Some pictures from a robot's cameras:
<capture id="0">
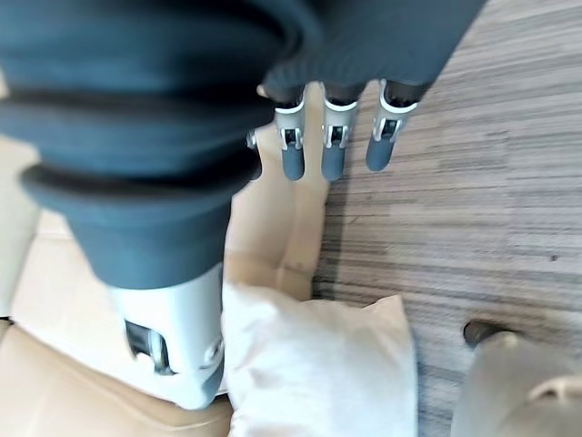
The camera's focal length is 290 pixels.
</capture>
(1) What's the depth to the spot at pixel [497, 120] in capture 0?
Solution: 62.6 centimetres
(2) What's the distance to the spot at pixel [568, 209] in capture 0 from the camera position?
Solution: 53.1 centimetres
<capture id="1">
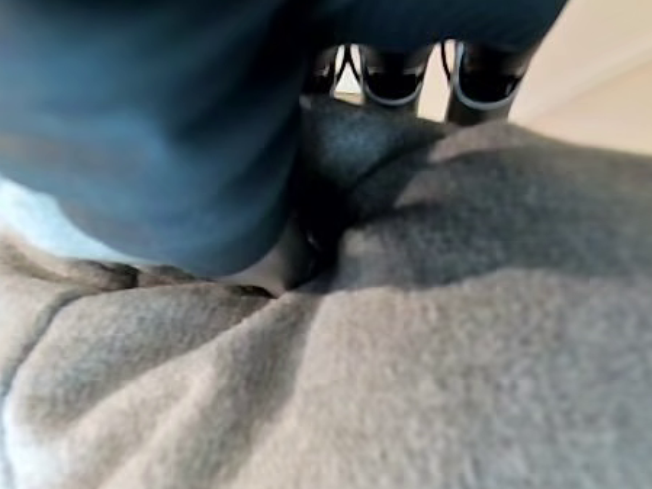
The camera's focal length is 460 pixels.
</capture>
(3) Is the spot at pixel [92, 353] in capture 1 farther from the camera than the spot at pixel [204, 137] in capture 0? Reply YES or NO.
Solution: YES
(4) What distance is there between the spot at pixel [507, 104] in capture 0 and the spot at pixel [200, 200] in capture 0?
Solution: 81.2 centimetres
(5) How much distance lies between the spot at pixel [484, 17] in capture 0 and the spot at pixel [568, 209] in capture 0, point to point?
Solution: 51.6 centimetres
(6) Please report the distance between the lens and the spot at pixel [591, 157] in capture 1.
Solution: 8.9 centimetres
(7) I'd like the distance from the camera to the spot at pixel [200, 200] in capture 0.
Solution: 6.4 centimetres
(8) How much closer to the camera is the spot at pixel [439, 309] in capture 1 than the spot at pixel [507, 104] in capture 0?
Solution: 54.7 centimetres
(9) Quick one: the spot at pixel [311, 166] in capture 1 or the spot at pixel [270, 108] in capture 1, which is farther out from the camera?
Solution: The spot at pixel [311, 166] in capture 1
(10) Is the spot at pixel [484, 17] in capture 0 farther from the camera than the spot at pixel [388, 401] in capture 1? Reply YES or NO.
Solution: YES
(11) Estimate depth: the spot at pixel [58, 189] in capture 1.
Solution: 6.4 centimetres
